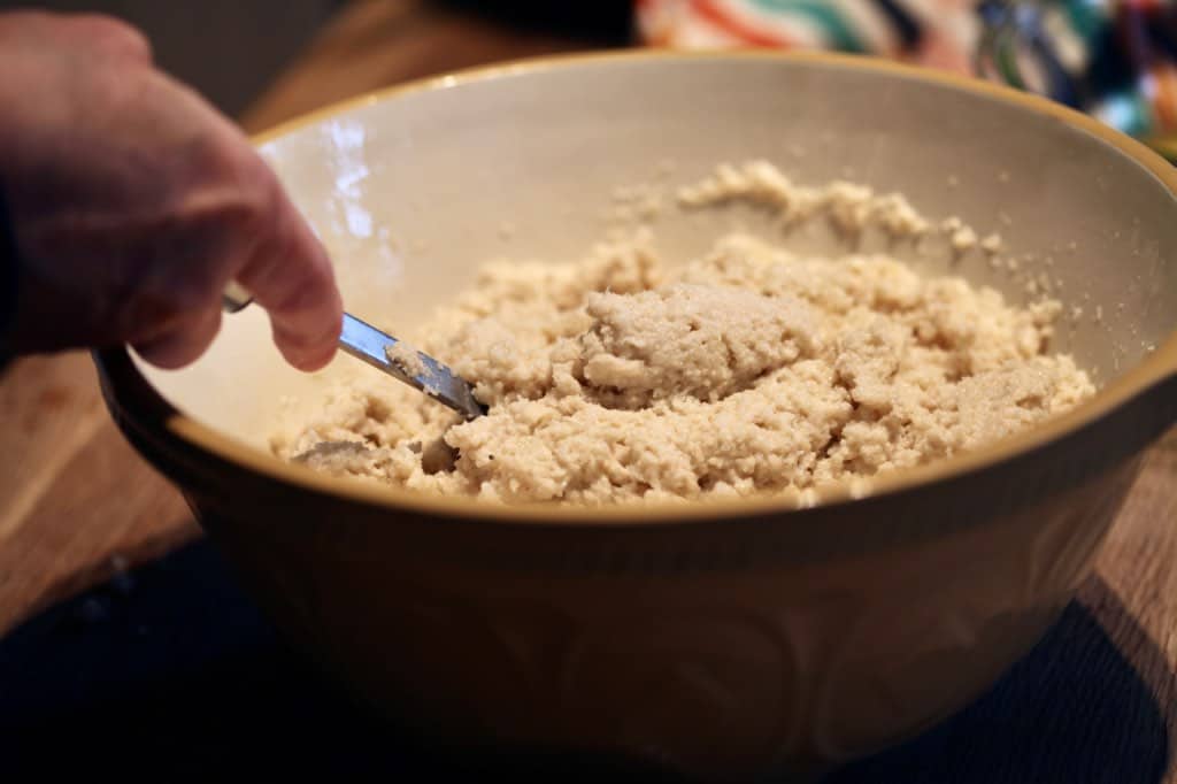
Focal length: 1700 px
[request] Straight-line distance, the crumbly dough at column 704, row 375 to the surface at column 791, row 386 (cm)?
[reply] about 2.4 centimeters
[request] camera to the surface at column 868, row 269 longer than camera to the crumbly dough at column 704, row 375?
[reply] yes
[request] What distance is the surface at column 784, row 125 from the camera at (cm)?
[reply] about 56.1 centimeters
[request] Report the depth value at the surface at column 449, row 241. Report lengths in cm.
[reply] about 56.3 centimeters
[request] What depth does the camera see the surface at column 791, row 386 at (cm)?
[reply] about 46.4 centimeters
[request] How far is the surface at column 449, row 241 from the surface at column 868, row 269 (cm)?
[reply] about 13.7 centimeters
